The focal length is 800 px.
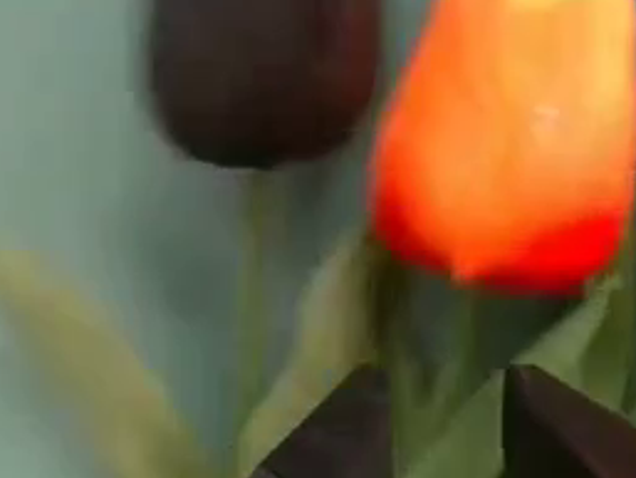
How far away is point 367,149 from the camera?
0.126m

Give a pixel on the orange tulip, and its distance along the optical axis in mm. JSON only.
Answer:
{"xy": [508, 112], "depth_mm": 91}

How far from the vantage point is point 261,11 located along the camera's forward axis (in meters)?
0.099

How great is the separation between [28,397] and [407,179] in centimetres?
9.1

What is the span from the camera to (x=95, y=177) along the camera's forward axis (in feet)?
0.452

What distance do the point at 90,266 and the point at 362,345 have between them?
1.96 inches

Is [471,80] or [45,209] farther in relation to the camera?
[45,209]

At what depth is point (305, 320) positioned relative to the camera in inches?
5.12

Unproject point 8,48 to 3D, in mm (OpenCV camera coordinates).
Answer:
(-50, -31, 136)

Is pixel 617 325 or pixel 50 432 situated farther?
pixel 50 432

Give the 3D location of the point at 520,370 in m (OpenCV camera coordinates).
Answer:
(0.026, 0.017, 0.100)

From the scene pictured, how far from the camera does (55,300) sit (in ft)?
0.475

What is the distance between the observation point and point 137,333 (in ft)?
0.467

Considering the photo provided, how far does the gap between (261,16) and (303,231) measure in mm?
41

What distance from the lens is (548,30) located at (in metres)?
0.091

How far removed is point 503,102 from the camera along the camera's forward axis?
92 mm

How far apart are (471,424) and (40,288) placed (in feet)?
0.255

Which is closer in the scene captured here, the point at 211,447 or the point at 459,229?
the point at 459,229
